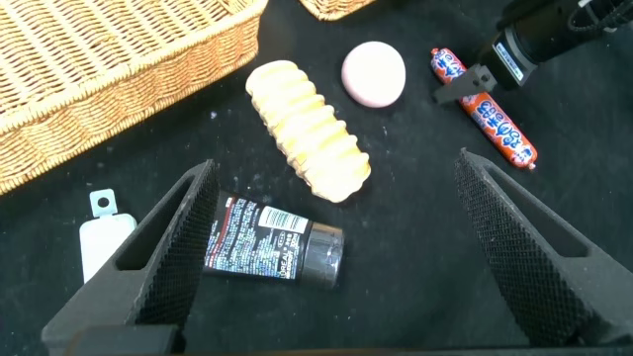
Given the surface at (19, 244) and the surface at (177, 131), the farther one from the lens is the surface at (177, 131).
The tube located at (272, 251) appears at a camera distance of 23 cm.
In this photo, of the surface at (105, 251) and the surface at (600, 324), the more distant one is the surface at (105, 251).
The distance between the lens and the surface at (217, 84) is 31 cm.
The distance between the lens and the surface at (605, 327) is 6 cm.
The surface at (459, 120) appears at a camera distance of 38 cm.
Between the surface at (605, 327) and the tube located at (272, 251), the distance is 19 cm.
